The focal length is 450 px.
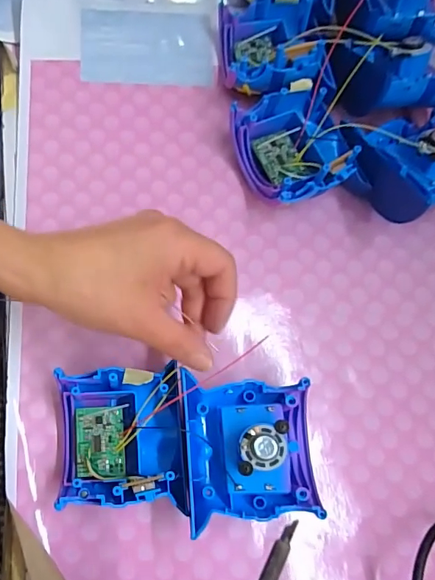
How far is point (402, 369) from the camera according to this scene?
1.153 ft

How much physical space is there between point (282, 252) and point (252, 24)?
0.188 meters

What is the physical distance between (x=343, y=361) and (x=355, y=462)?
71 millimetres

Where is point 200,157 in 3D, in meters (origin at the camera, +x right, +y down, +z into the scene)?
(-0.021, -0.098, 0.377)

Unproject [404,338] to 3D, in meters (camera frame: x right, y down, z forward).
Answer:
(0.127, 0.042, 0.362)

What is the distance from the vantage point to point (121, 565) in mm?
257

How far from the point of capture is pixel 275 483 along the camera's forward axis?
0.888 feet

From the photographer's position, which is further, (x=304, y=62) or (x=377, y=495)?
(x=304, y=62)

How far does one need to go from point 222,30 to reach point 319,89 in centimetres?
10.4

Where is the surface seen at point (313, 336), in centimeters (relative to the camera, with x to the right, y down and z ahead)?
(6.3, 3.9, 34.8)

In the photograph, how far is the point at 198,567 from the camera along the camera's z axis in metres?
0.268

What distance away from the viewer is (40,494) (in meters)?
0.255

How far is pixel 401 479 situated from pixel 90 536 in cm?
21.0

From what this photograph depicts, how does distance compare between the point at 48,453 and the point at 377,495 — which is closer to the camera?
the point at 48,453

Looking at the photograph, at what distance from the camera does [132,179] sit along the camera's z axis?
359mm

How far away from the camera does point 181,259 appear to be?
0.816 feet

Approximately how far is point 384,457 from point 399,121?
0.252 meters

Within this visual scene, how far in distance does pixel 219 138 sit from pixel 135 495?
0.918 ft

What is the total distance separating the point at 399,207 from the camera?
1.181 ft

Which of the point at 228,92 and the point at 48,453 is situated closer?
the point at 48,453

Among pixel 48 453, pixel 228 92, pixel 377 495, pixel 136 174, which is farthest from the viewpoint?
pixel 228 92

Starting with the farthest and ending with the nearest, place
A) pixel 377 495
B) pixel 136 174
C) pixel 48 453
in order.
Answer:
1. pixel 136 174
2. pixel 377 495
3. pixel 48 453

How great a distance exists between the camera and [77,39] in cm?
38.8
